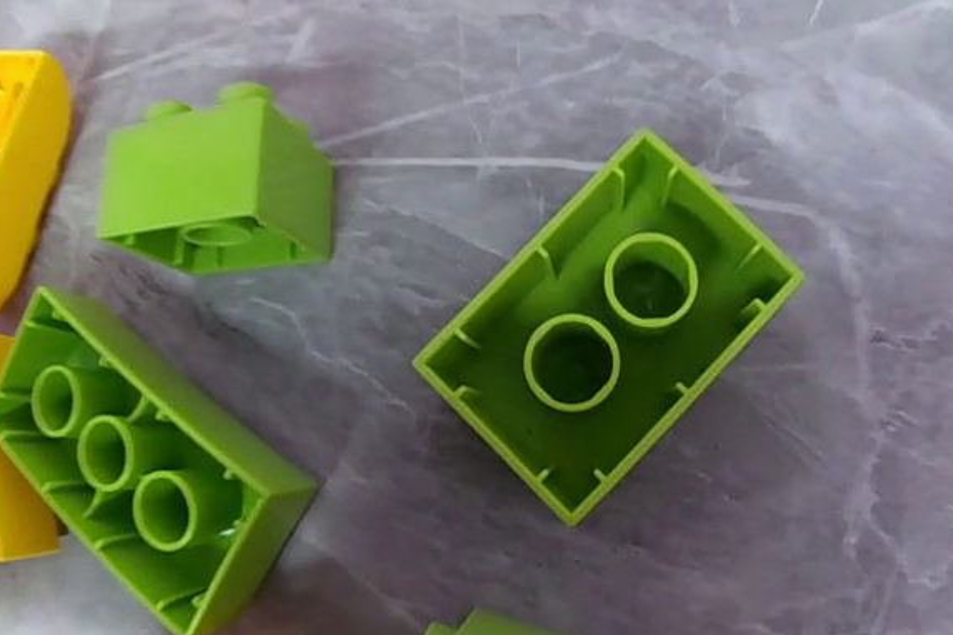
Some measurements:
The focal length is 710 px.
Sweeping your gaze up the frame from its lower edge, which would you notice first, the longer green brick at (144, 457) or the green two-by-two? the longer green brick
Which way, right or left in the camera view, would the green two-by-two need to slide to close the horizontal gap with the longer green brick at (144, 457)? left
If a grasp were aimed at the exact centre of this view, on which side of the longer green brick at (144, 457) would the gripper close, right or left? right
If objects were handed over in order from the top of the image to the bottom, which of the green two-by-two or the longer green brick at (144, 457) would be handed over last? the longer green brick
